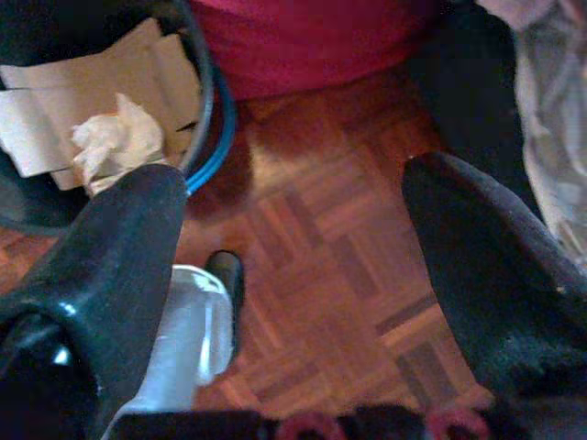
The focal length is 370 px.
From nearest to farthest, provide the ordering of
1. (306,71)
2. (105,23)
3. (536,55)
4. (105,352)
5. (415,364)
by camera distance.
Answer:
(105,352) < (536,55) < (105,23) < (306,71) < (415,364)

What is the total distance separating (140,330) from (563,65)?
42.4 centimetres

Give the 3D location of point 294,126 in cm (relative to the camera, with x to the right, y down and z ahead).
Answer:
(0.8, -15.6, 63.0)

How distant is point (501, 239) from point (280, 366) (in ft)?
2.112

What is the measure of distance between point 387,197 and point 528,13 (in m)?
0.352

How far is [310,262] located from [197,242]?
199 millimetres

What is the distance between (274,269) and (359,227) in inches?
6.55

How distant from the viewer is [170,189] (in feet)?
0.285

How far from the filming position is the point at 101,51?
0.469 m

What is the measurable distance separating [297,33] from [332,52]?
86 millimetres

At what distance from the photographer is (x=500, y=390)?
0.064 metres

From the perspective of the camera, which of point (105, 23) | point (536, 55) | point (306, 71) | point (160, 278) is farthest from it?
point (306, 71)

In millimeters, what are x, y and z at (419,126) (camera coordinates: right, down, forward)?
(226, -159, 638)

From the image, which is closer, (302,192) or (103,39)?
(103,39)

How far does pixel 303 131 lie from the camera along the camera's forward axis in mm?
632

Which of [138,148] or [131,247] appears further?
[138,148]

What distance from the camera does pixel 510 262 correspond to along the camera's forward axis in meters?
0.062

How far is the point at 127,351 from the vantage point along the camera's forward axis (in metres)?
0.066

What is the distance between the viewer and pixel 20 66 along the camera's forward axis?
448 mm

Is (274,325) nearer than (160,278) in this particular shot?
No

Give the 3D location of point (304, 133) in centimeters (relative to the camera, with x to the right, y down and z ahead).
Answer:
(2.6, -14.4, 63.2)

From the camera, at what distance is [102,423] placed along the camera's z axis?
6.2 centimetres

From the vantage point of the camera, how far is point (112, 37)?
0.451 metres
